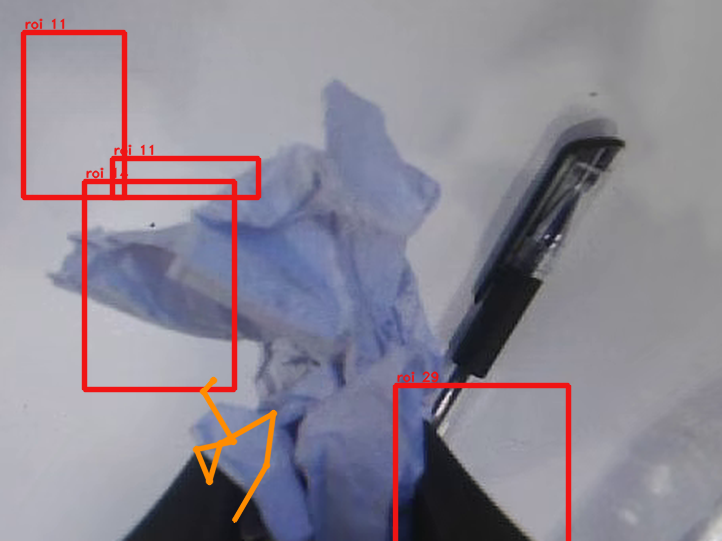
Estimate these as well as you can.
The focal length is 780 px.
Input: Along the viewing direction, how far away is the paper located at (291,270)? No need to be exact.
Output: 10 centimetres from the camera.
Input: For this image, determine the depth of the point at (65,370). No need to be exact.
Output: Close to 20 centimetres.
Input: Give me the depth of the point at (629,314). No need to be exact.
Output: I'd estimate 21 centimetres.
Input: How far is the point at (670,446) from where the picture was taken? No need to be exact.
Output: Roughly 22 centimetres.
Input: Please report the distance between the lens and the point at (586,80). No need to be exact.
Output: I'd estimate 20 centimetres.
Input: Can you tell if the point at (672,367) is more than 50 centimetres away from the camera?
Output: no
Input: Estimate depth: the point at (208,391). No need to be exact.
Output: Around 21 centimetres.
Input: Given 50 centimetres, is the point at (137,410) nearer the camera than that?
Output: yes
